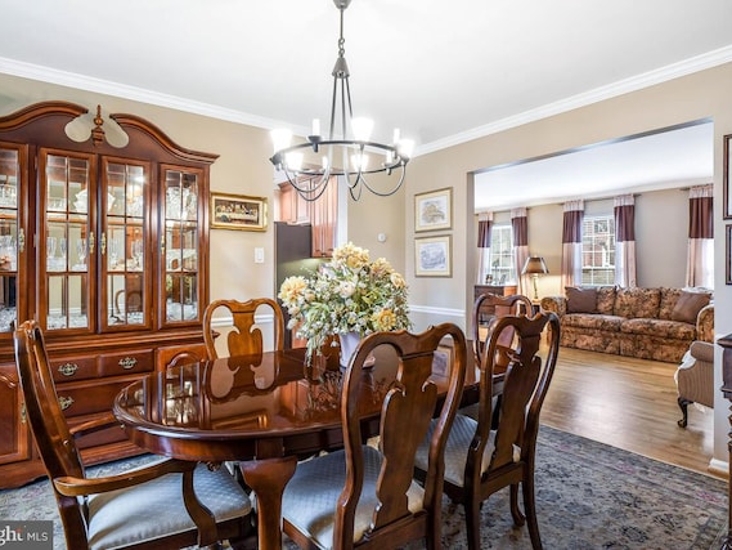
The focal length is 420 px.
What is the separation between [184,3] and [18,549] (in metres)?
2.64

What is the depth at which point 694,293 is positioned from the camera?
557cm

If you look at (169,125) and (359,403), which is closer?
(359,403)

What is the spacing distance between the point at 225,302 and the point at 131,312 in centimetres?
84

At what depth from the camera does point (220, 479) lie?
1.56 m

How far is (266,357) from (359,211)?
7.58 feet

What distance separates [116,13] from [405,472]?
252 cm

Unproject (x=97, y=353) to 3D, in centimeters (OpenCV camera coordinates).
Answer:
(-162, 47, 260)

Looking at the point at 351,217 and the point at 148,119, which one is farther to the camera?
the point at 351,217

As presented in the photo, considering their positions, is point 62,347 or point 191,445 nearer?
point 191,445

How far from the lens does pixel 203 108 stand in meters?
3.40

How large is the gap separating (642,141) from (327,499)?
15.6 ft

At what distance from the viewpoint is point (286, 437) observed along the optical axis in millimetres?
1259

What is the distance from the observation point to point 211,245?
3479 mm

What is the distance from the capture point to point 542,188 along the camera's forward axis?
7.07 meters

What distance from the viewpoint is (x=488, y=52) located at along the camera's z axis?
2.52 meters

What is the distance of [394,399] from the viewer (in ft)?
3.88

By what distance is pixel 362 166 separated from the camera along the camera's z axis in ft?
7.50

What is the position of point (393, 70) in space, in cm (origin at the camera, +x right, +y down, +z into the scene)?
(18, -133, 276)

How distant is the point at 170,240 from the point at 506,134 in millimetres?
2832

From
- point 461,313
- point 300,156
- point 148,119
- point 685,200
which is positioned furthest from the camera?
point 685,200

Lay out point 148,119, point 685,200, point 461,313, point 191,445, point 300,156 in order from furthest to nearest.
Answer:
point 685,200, point 461,313, point 148,119, point 300,156, point 191,445

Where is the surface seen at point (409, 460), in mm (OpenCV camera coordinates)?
(135, 568, 1301)
